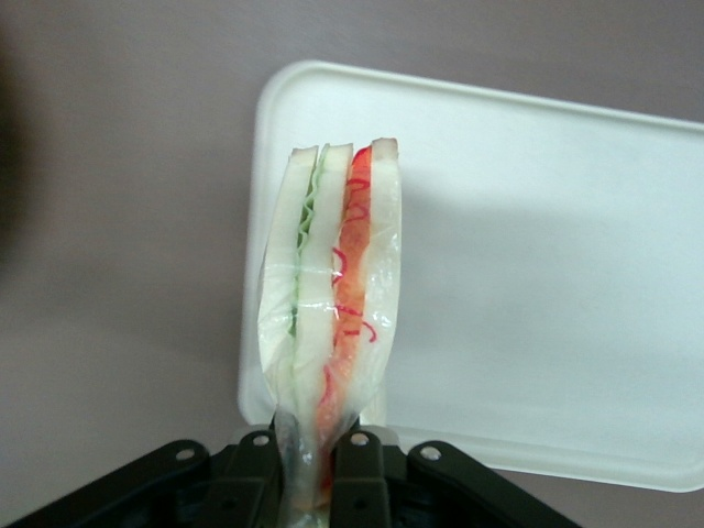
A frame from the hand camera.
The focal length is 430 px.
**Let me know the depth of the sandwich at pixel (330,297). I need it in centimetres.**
Roughly 14.3cm.

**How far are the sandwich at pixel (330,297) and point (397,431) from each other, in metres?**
My estimate is 0.229m.

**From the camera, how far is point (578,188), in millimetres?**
I'd estimate 268mm.

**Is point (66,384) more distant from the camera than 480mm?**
No.

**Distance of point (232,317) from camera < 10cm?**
No.

